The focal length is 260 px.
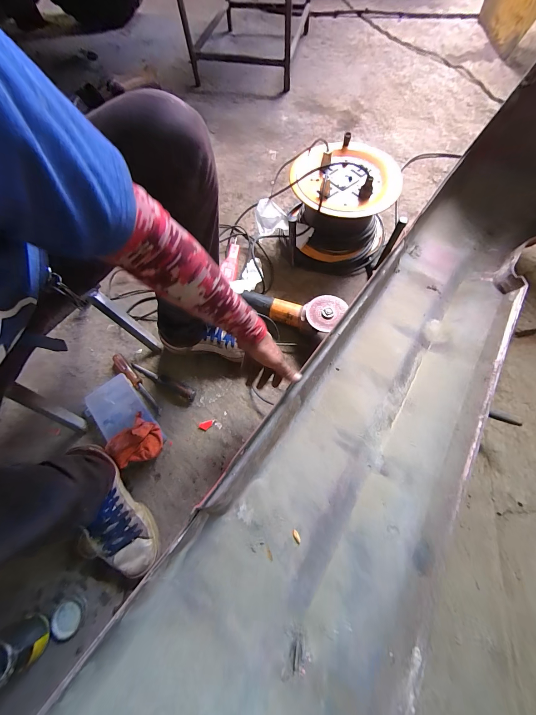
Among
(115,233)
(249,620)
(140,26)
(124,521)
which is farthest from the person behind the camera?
(140,26)

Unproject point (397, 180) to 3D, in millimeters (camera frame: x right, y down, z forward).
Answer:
(328, -449, 665)

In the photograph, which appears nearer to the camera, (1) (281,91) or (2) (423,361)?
(2) (423,361)

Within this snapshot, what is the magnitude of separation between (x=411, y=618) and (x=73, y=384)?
81.2 cm

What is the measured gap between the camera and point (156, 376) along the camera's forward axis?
676mm

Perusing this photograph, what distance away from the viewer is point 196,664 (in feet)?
1.116

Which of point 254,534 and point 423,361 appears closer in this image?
point 254,534

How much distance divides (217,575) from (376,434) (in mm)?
374

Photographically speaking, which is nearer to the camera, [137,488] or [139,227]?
[139,227]

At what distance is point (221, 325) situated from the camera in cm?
42.2

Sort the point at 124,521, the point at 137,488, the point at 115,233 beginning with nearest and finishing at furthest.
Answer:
the point at 115,233 < the point at 124,521 < the point at 137,488

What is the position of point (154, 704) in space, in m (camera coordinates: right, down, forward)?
(-0.136, 0.416, 0.315)

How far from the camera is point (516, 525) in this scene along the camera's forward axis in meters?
0.553

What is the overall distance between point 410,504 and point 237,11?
2.478 metres

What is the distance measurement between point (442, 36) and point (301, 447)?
2.253 m

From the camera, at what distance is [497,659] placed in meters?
0.468

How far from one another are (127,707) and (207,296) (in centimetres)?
50.8

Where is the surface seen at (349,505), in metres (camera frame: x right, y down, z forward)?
(0.144, 0.264, 0.467)

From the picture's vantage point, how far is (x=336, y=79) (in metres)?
1.221

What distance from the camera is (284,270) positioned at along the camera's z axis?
31.98 inches

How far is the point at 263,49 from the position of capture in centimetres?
151.3

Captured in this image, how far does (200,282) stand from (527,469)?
0.804 meters

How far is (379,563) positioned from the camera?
406 mm
